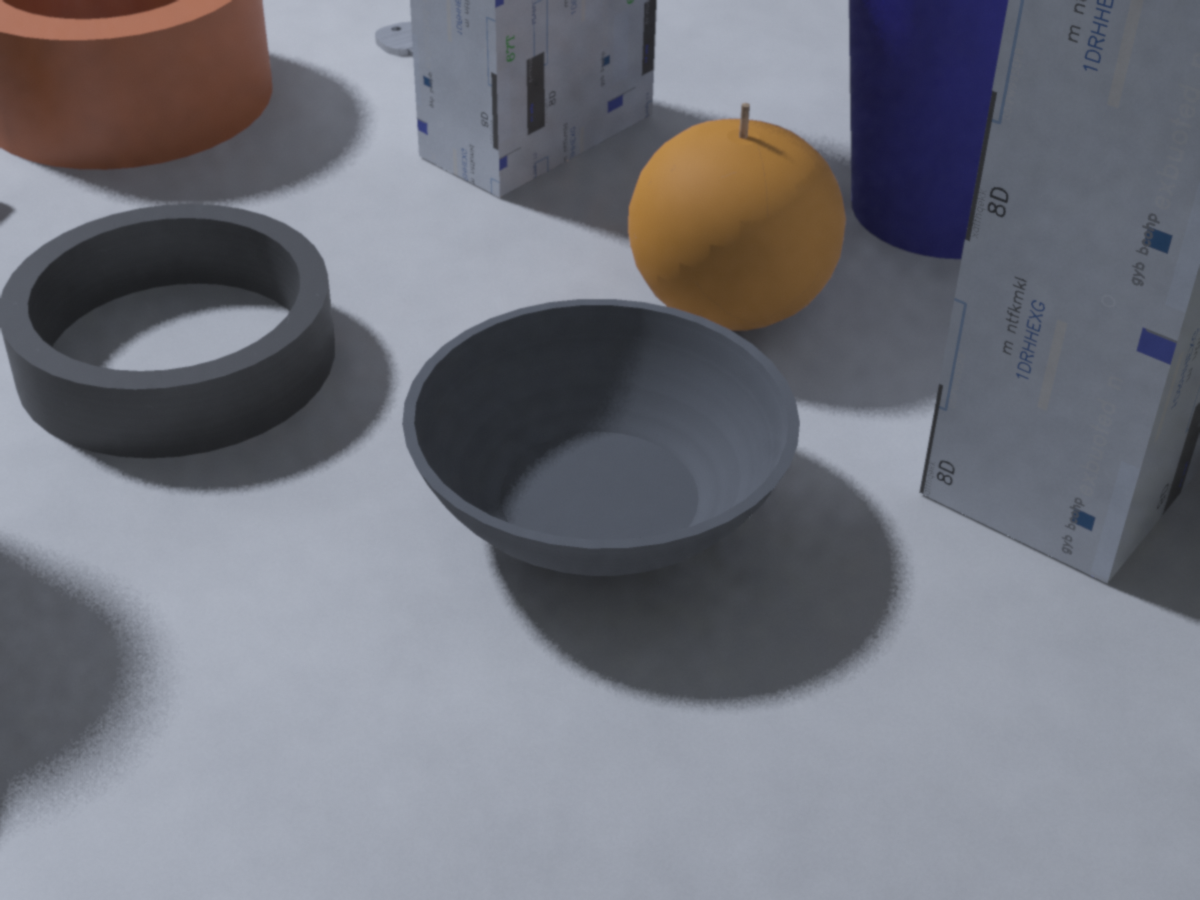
1. Is the point at (77, 617) more in the foreground than the point at (108, 217)? True or false?
true
2. Give the depth of the bowl seen at (600, 433) relative to the camera. Give it in cm. Use a full sentence.
In this image, the depth of the bowl seen at (600, 433) is roughly 47.4 centimetres.
3. what depth is the point at (634, 885) at
Give it in cm. Use a full sentence.
In camera coordinates, the point at (634, 885) has a depth of 36.4 centimetres.
4. the depth at the point at (661, 99), in cm? Use a full sentence.
The estimated depth of the point at (661, 99) from the camera is 62.8 centimetres.
5. How far does the point at (649, 484) lie from the point of view of this shot, in cm? Use a full sentence.
The point at (649, 484) has a depth from the camera of 45.8 centimetres.
6. How far off is the point at (661, 99) from the bowl seen at (600, 433), in cm? Use a full sentence.
In the real scene, the bowl seen at (600, 433) and the point at (661, 99) are separated by 19.9 centimetres, point to point.
7. So how far away from us is the point at (630, 275) in this picture, in cm? Use a full sentence.
The estimated depth of the point at (630, 275) from the camera is 54.0 centimetres.
